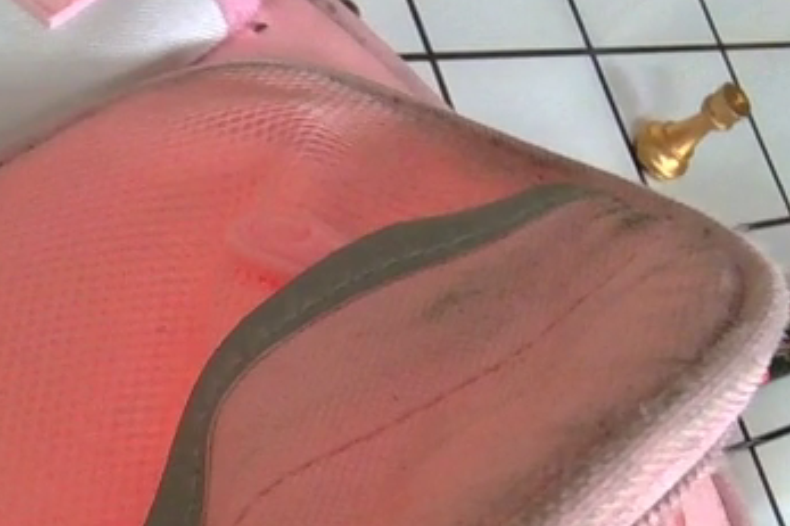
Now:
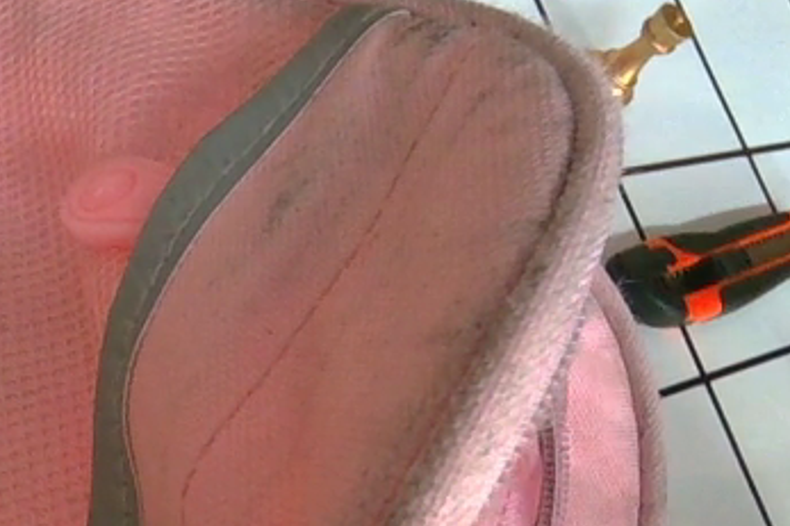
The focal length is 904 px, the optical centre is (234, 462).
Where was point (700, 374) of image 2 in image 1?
[745, 439]
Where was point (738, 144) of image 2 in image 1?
[786, 211]
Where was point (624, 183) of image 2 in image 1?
hidden
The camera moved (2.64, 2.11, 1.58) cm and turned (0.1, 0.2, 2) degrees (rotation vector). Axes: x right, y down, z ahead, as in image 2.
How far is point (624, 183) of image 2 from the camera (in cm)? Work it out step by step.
Match in image 1: hidden, so can't triangulate
Estimated depth: about 40.2 cm
